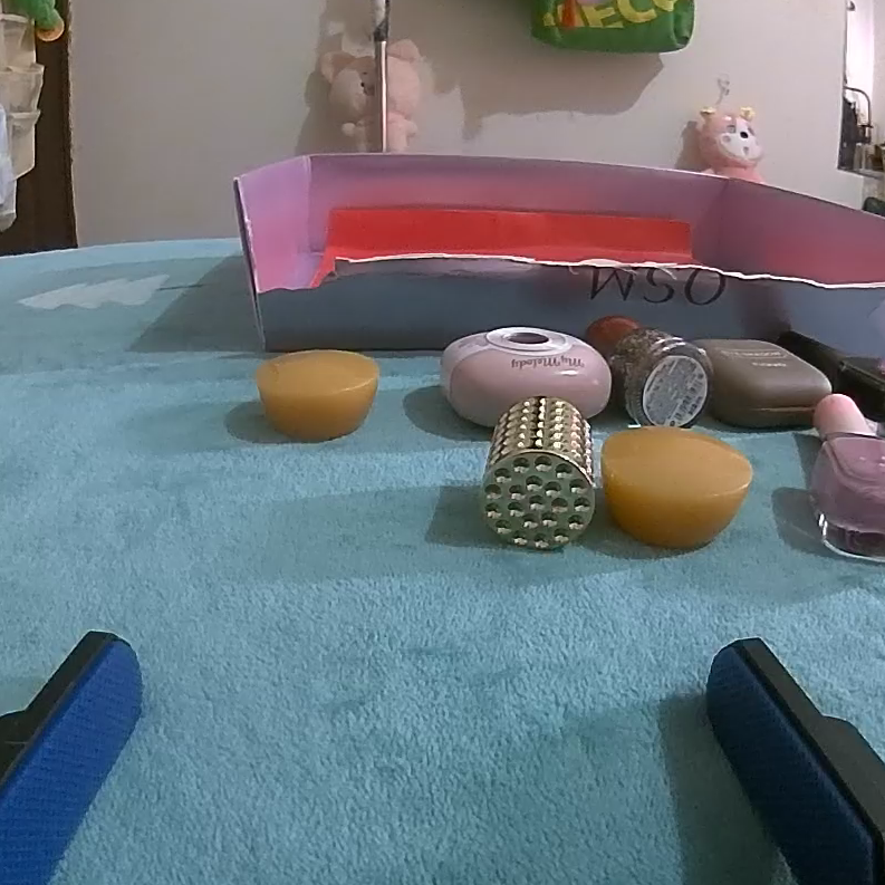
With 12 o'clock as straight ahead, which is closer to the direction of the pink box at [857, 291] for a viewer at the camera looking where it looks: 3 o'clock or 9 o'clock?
3 o'clock
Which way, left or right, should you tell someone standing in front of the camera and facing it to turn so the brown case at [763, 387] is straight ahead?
left
